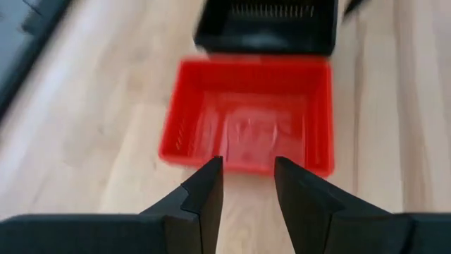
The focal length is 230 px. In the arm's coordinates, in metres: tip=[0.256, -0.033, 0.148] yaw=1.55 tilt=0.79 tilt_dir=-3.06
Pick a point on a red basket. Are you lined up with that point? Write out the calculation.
Red basket: at (249, 113)
Going straight down, the gripper lands at: (252, 205)
Offset right in the picture ≈ 0.002 m
Offset up in the picture ≈ 0.107 m
Picture right, in the arm's axes = (cos(yaw), sin(yaw)) = (cos(1.55), sin(1.55)) = (0.021, 1.000)
Picture up, in the arm's axes = (-sin(yaw), cos(yaw)) = (-1.000, 0.021)
Move = offset right · picture right + offset up · picture up = 0.002 · (0.021, 1.000) + 0.107 · (-1.000, 0.021) = (-0.107, 0.004) m
New position = tip + move = (0.256, -0.033) + (-0.107, 0.004) = (0.149, -0.029) m
Distance to move = √((-0.107)² + 0.004²) = 0.107 m
Lined up (within 0.02 m)? 0.107 ≥ 0.02, so no
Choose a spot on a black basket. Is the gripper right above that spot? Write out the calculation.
Black basket: at (279, 27)
Going straight down, the gripper lands at: (252, 205)
Offset right in the picture ≈ 0.051 m
Offset up in the picture ≈ 0.244 m
Picture right, in the arm's axes = (cos(yaw), sin(yaw)) = (cos(1.55), sin(1.55)) = (0.021, 1.000)
Picture up, in the arm's axes = (-sin(yaw), cos(yaw)) = (-1.000, 0.021)
Move = offset right · picture right + offset up · picture up = 0.051 · (0.021, 1.000) + 0.244 · (-1.000, 0.021) = (-0.243, 0.056) m
New position = tip + move = (0.256, -0.033) + (-0.243, 0.056) = (0.013, 0.023) m
Distance to move = √((-0.243)² + 0.056²) = 0.249 m
Lined up (within 0.02 m)? 0.249 ≥ 0.02, so no
